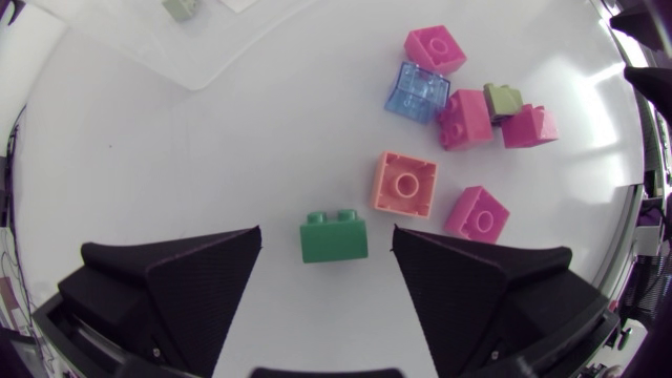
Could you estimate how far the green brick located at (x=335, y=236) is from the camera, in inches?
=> approx. 4.0 inches
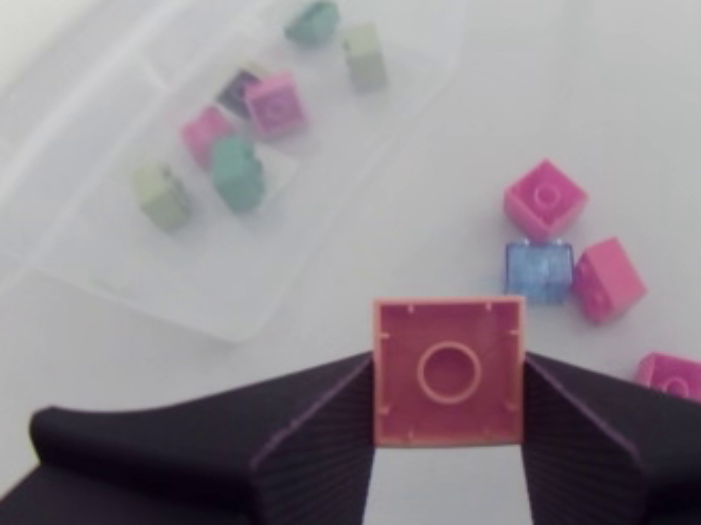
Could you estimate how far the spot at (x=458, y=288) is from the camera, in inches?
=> approx. 9.3 inches
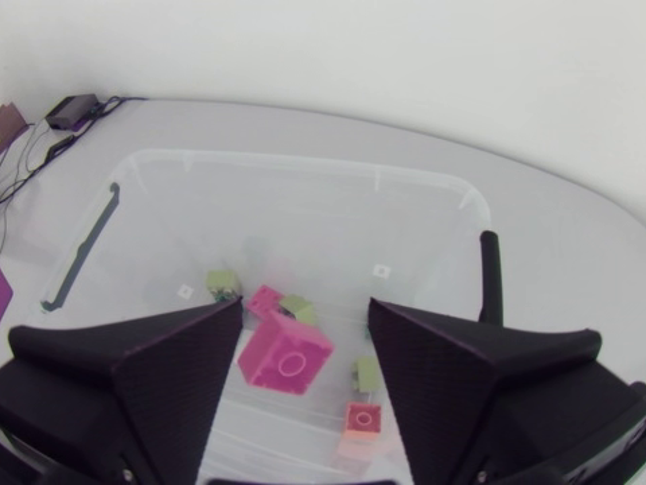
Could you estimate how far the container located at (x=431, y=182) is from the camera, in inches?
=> approx. 7.1 inches
